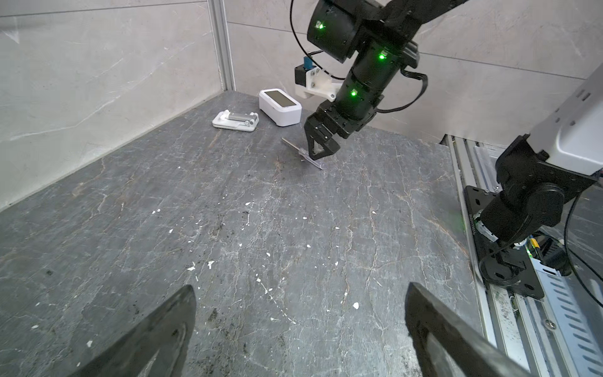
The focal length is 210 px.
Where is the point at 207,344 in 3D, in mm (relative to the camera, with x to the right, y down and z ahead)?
(-105, 173, 236)

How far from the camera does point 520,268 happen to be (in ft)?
1.022

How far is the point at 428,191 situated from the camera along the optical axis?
17.25 inches

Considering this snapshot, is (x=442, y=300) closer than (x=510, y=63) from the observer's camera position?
Yes

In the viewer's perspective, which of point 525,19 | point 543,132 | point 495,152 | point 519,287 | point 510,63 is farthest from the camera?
point 495,152

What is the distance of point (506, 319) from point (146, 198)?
0.578 metres

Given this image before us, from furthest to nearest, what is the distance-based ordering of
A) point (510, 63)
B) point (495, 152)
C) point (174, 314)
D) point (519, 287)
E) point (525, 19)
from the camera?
point (495, 152) → point (510, 63) → point (525, 19) → point (519, 287) → point (174, 314)

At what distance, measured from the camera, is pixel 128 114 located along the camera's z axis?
0.503 m

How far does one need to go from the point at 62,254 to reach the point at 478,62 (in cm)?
90.2

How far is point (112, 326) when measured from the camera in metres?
0.242

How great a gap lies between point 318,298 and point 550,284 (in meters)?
0.353

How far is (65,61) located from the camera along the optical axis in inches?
15.29

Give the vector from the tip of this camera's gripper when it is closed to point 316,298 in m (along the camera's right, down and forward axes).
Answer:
(0.020, 0.095, 0.183)

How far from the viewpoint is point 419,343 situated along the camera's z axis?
8.5cm

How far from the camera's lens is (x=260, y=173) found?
0.446 m

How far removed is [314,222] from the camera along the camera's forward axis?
1.193ft

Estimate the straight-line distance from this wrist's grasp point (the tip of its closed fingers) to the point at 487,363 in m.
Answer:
0.063

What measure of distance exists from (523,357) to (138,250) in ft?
1.686

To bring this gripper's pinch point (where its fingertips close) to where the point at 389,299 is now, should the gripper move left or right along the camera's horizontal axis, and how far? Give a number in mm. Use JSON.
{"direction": "right", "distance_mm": 118}

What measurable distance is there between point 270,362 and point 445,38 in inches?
28.09

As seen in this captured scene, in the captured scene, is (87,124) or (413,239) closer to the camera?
(413,239)

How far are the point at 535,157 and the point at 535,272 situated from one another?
0.557 feet

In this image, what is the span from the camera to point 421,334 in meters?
0.083

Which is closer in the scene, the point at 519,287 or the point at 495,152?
the point at 519,287

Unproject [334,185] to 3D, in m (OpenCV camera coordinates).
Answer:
(0.068, 0.010, 0.433)

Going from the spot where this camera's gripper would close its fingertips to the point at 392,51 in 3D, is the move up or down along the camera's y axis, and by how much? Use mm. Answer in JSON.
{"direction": "up", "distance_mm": 204}

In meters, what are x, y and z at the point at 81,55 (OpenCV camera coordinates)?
(-0.425, -0.225, 0.406)
